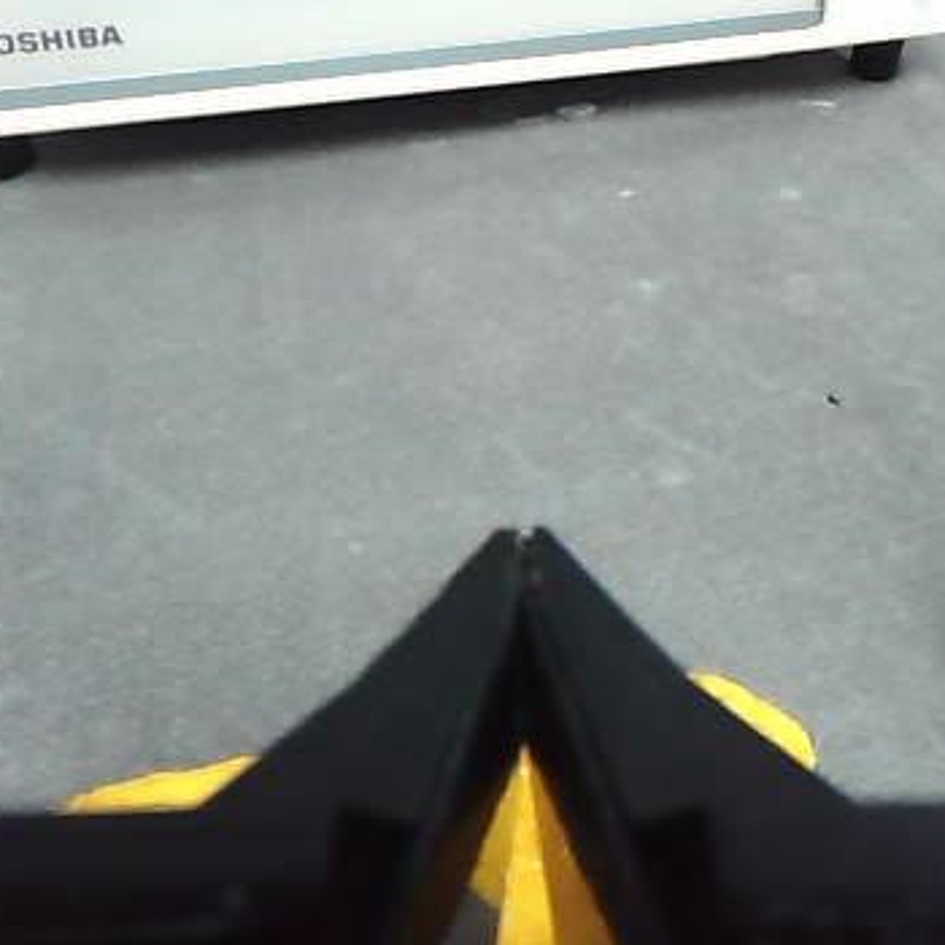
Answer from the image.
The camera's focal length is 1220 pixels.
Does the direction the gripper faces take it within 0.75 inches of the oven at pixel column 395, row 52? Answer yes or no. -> no
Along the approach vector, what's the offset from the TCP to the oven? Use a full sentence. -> In the pointing direction, the distance still to close between the jaws and the oven is 11.7 inches.
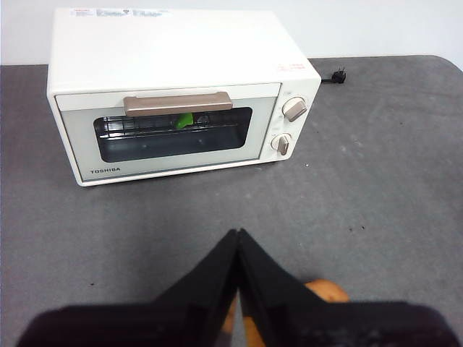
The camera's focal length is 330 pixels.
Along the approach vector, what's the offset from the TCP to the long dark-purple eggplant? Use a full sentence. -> In the pointing direction, the distance still to close between the jaws and the long dark-purple eggplant is 15.0 inches.
